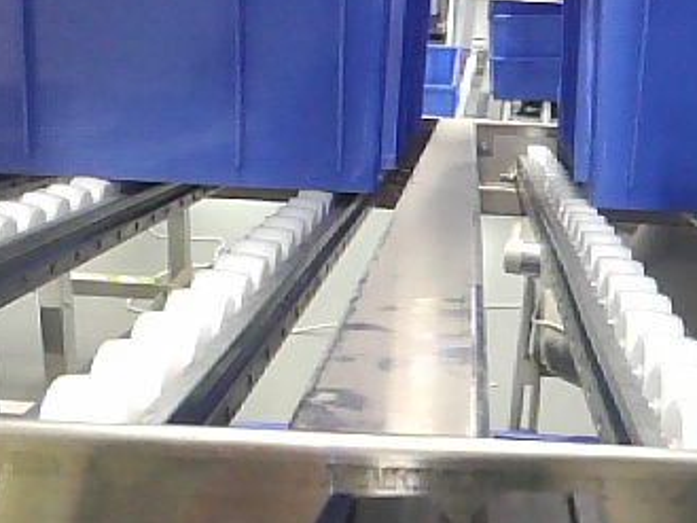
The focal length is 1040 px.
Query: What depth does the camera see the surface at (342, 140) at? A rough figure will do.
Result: 69cm.
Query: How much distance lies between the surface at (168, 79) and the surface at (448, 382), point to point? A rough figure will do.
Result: 43cm.
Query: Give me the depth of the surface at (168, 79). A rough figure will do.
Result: 69cm.
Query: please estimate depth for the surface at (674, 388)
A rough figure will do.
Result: 32cm.
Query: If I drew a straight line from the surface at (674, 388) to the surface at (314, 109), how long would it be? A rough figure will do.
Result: 40cm.
